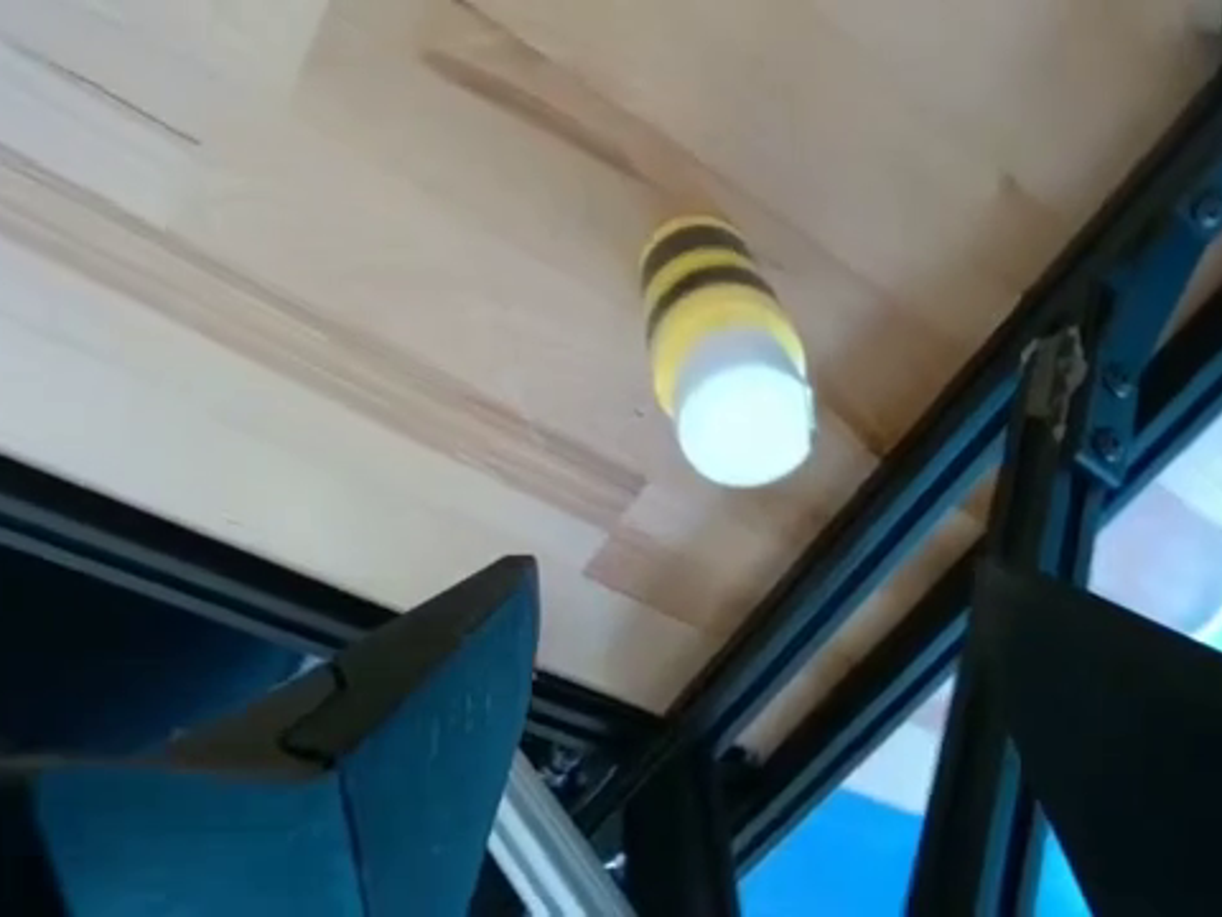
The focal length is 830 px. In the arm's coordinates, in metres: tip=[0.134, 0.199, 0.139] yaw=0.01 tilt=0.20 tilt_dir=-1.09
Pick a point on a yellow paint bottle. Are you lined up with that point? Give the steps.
Yellow paint bottle: pixel (726, 345)
Going straight down, the gripper lands at: (721, 409)
Offset right in the picture ~ 0.002 m
Offset up in the picture ~ 0.008 m
Picture right, in the arm's axes = (cos(yaw), sin(yaw)) = (cos(0.01), sin(0.01)) = (1.000, 0.010)
Picture up, in the arm's axes = (-sin(yaw), cos(yaw)) = (-0.010, 1.000)
Move = offset right * picture right + offset up * picture up = 0.002 * (1.000, 0.010) + 0.008 * (-0.010, 1.000) = (0.002, 0.008) m
New position = tip + move = (0.134, 0.199) + (0.002, 0.008) = (0.136, 0.207) m
Distance to move = sqrt(0.002**2 + 0.008**2) = 0.008 m
Lined up (within 0.02 m)? 0.008 < 0.02, so yes
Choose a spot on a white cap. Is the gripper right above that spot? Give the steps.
White cap: pixel (742, 396)
Going straight down, the gripper lands at: (721, 409)
Offset right in the picture ~ 0.004 m
Offset up in the picture ~ 0.002 m
Picture right, in the arm's axes = (cos(yaw), sin(yaw)) = (cos(0.01), sin(0.01)) = (1.000, 0.010)
Picture up, in the arm's axes = (-sin(yaw), cos(yaw)) = (-0.010, 1.000)
Move = offset right * picture right + offset up * picture up = 0.004 * (1.000, 0.010) + 0.002 * (-0.010, 1.000) = (0.004, 0.002) m
New position = tip + move = (0.134, 0.199) + (0.004, 0.002) = (0.138, 0.201) m
Distance to move = sqrt(0.004**2 + 0.002**2) = 0.004 m
Lined up (within 0.02 m)? 0.004 < 0.02, so yes
